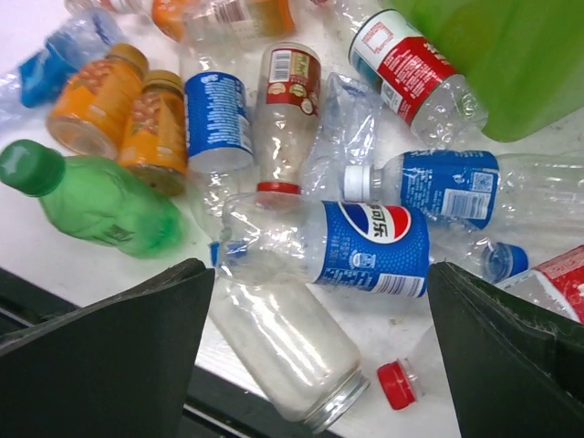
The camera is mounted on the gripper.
How far off is point 181,327 from whoever took this picture? (in centimetres) Reply in plain English. Point 181,327 sits about 12.4cm away.
I wonder if point 40,160 is further away from the camera than point 336,380. Yes or no? no
Depth of point 142,329 from the viewer? (in centimetres) Reply in plain English. The depth is 9.8cm.
Quick one: depth of point 215,18? (in centimetres) Reply in plain English. Depth: 38.9cm.
Say the depth of point 394,395. (in centimetres) Reply in plain English. Somewhere near 27.2cm.
Is point 55,240 out past 30cm from the camera? Yes or no? yes
